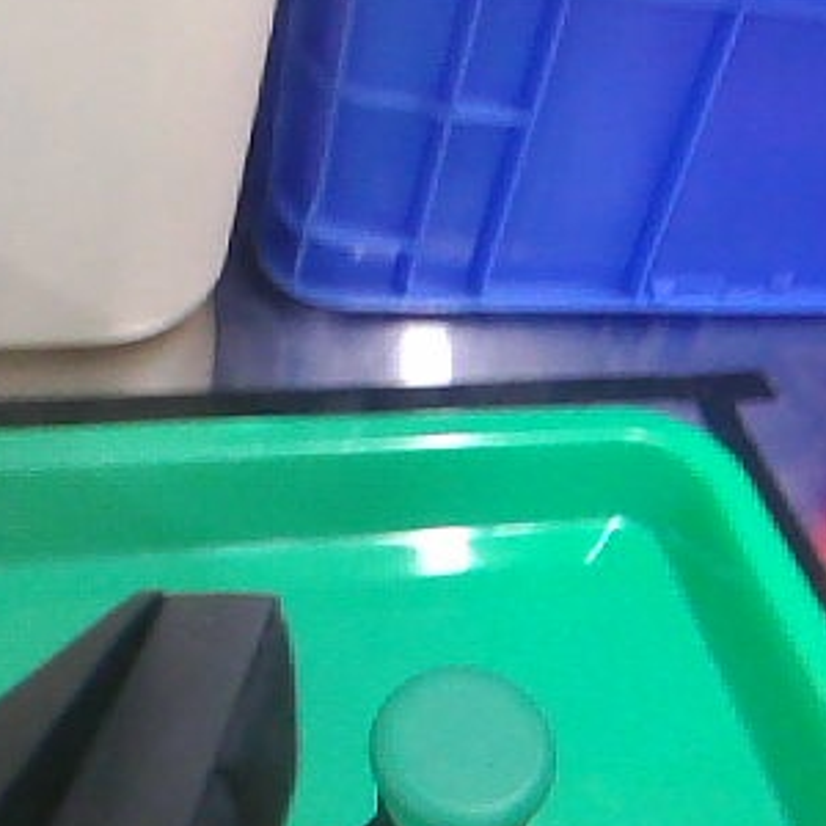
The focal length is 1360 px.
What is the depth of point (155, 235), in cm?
41.6
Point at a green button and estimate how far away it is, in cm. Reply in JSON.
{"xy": [455, 742], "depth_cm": 27.2}
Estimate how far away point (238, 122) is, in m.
0.415
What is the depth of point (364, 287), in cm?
48.4
